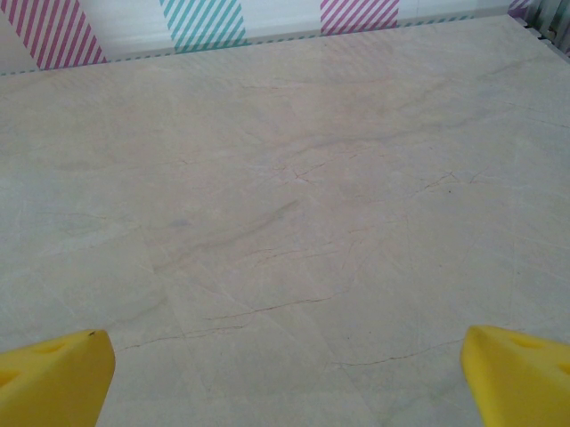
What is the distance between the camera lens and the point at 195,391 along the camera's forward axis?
154 mm

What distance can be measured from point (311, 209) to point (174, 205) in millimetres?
91

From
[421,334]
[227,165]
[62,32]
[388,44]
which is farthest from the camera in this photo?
[62,32]

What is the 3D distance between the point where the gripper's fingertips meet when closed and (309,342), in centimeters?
7.6

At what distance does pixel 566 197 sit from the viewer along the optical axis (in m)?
0.20

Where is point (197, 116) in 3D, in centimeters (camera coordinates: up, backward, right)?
(8.5, -30.2, -7.2)

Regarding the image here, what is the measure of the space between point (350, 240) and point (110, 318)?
0.14 m

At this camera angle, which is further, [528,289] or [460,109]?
[460,109]

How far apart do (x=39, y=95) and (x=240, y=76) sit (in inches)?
8.37

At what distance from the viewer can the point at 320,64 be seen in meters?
0.34

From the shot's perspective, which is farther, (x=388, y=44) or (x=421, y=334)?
(x=388, y=44)

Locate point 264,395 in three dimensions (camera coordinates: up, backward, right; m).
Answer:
(-0.078, -0.150, -0.007)

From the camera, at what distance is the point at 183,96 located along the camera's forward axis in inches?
12.87

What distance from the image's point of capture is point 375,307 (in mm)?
171

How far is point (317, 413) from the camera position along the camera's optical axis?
0.14 meters

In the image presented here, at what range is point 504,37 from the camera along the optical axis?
0.34 meters

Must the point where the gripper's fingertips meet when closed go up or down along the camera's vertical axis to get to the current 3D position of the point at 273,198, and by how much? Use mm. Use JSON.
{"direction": "up", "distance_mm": 45}

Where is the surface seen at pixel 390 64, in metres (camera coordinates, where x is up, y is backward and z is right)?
(0.142, -0.329, 0.104)

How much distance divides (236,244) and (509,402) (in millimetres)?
153

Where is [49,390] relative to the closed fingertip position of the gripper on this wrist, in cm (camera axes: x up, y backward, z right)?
(0.0, 2.3, -4.8)

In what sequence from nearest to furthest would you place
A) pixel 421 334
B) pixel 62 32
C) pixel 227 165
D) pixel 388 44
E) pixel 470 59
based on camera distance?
pixel 421 334, pixel 227 165, pixel 470 59, pixel 388 44, pixel 62 32

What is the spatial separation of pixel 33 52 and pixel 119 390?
43.6cm

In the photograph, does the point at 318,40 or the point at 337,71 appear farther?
the point at 318,40

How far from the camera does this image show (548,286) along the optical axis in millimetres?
169

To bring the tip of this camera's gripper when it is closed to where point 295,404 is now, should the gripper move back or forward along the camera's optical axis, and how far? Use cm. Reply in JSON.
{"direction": "forward", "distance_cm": 5.4}

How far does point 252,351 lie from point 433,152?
0.18 m

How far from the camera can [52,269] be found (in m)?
0.21
